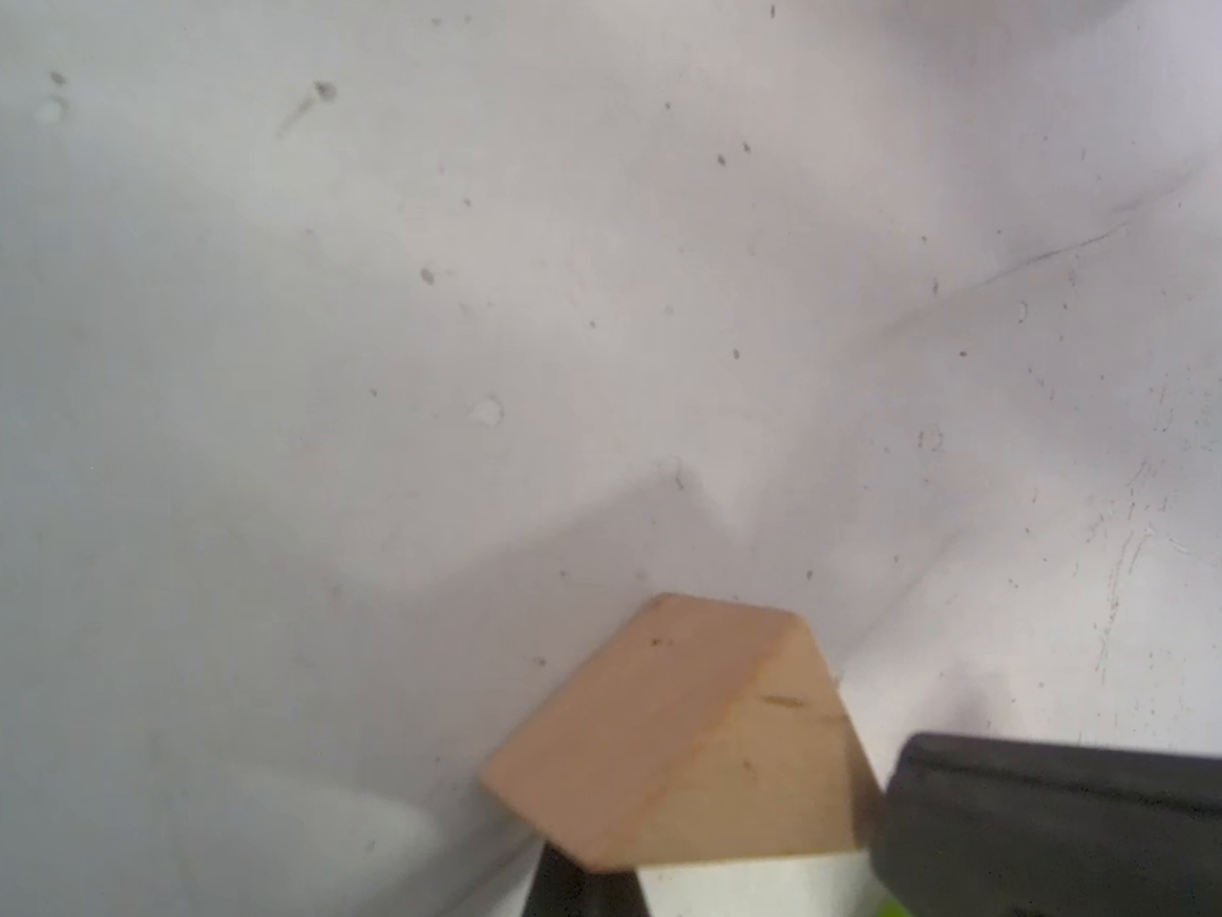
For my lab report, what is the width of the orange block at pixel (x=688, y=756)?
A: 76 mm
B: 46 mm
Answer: B: 46 mm
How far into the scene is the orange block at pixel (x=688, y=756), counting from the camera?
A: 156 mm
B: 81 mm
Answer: B: 81 mm
